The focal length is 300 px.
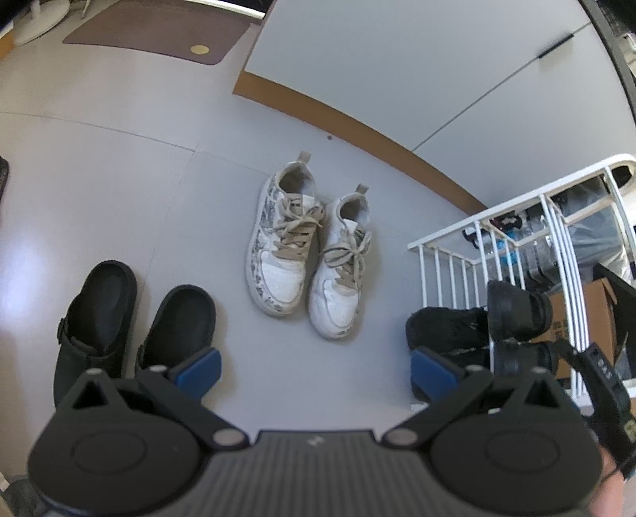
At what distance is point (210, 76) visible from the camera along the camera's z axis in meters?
0.615

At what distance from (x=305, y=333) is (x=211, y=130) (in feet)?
1.617

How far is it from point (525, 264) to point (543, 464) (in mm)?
1126

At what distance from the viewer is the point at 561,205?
2.637ft

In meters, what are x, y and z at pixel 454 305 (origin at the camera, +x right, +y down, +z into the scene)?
(0.384, 0.059, 0.779)

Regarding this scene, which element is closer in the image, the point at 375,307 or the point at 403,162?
the point at 375,307

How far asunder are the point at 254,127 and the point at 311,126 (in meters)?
0.164

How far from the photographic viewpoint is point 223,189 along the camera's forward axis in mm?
560

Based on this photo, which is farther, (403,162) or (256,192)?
(403,162)

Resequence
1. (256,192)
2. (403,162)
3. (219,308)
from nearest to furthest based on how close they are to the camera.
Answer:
(219,308) < (256,192) < (403,162)

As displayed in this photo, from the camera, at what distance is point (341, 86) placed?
22.69 inches

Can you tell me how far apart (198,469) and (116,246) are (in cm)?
51.9

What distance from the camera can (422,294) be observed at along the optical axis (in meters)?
0.742

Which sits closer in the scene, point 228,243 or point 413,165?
point 228,243

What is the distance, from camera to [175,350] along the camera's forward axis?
41.8 cm

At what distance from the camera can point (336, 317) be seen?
539 mm

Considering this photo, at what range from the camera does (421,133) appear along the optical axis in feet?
2.210

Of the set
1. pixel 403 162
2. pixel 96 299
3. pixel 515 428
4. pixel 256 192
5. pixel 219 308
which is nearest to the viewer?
pixel 515 428

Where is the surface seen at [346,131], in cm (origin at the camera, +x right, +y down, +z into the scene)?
(7.6, -41.1, 72.7)

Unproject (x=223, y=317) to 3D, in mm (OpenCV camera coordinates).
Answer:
(-164, 59, 501)

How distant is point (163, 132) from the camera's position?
1.719 ft

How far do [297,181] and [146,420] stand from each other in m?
0.543

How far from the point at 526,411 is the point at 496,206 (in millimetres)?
615
